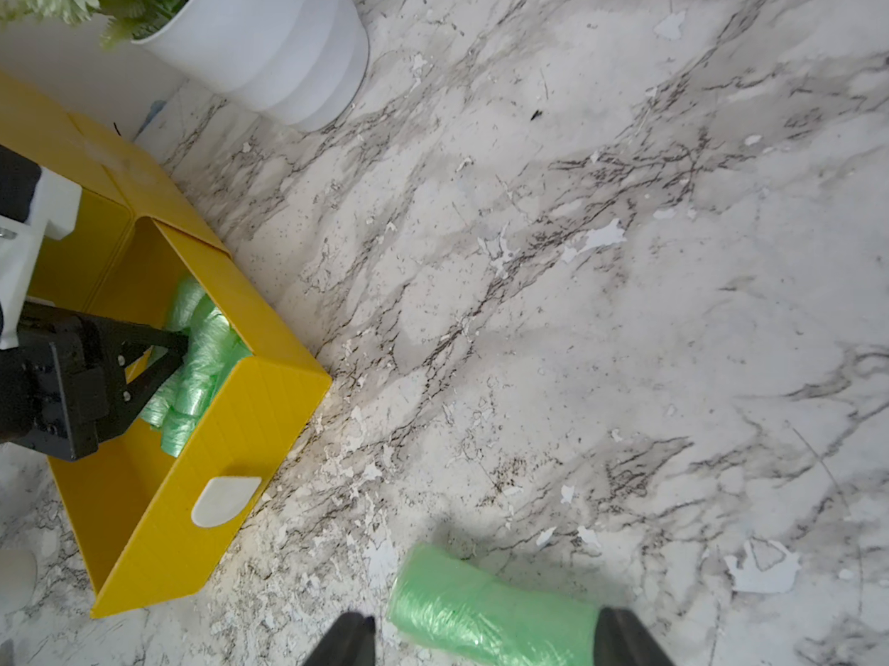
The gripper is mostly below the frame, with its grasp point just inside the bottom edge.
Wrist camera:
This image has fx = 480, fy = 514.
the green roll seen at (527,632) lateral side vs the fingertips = Right
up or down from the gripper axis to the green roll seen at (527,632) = Down
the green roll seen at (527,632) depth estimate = 19.7 centimeters
